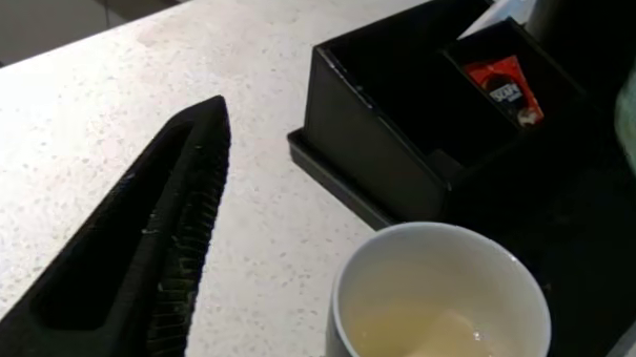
Depth to the spot at pixel (x=72, y=25), please. Report lengths in centimeters. Round it. Say it as you would aloud.

ninety-four centimetres

State how much farther from the camera the spot at pixel (x=395, y=1) is than the spot at pixel (x=508, y=63). Report lengths in centimeters. Round it. Say it as you would aloud.

seventeen centimetres

distance from camera to the spot at pixel (x=504, y=318)? Report lengths in centimeters. Round it. Say it as you would aloud.

thirty-one centimetres

From the camera's point of view, is the spot at pixel (x=596, y=227) more than 23 centimetres away? Return a boolean.

true

Work out how far the spot at pixel (x=603, y=253) is from the camera's viewpoint. Report lengths in centimeters. Round it. Say it as you would aloud.

forty-four centimetres

What's the depth to the spot at pixel (x=312, y=294)? Report lengths in centimeters. Round it. Say it as you would aloud.

forty centimetres

Please determine how far apart the spot at pixel (x=395, y=1) and the spot at pixel (x=312, y=294) are. Report lengths in centimeters. Round it. Say it as you would aloud.

thirty-six centimetres

how far is the spot at pixel (x=596, y=227) from the spot at pixel (x=504, y=318) in real life
Report lengths in centimeters. Round it. Say it as you would aloud.

eighteen centimetres

